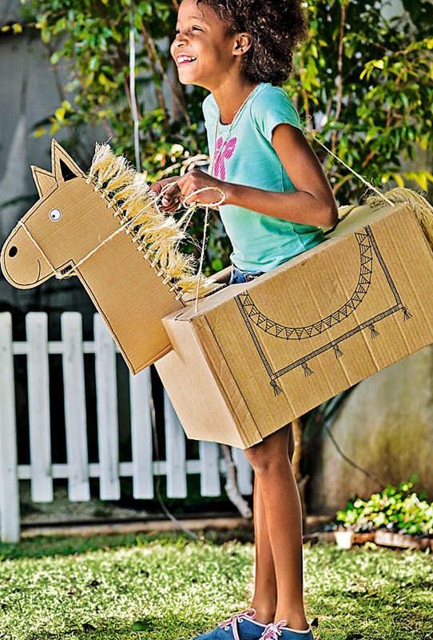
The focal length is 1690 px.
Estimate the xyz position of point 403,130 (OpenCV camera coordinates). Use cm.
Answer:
(69, -70, 629)

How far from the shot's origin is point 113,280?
3.77 meters

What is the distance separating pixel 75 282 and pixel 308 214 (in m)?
4.89

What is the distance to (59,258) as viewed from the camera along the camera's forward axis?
373 cm

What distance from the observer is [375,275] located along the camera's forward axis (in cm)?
374

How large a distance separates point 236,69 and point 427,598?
1.99 metres

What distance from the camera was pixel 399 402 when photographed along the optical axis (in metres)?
7.16

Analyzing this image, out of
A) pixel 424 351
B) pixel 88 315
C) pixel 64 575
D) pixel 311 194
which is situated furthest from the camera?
pixel 88 315

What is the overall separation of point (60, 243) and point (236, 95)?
0.62 metres

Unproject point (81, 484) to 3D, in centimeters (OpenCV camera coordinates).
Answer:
(-59, 72, 739)

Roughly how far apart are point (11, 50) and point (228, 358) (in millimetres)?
5068

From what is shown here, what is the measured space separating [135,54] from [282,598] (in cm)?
413

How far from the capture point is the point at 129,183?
152 inches

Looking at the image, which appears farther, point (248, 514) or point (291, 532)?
point (248, 514)

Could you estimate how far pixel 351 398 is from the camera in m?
7.35

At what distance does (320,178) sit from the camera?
3.71 metres

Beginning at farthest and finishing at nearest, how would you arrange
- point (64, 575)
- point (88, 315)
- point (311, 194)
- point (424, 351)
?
point (88, 315)
point (424, 351)
point (64, 575)
point (311, 194)

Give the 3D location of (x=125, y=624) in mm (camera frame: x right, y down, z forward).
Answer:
(-259, 860, 4796)

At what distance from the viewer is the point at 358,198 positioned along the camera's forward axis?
7.04 meters

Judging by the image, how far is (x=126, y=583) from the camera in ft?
18.7

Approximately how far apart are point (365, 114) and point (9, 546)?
2.39 metres

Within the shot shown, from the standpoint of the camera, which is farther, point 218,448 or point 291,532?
point 218,448

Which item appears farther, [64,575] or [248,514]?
[248,514]
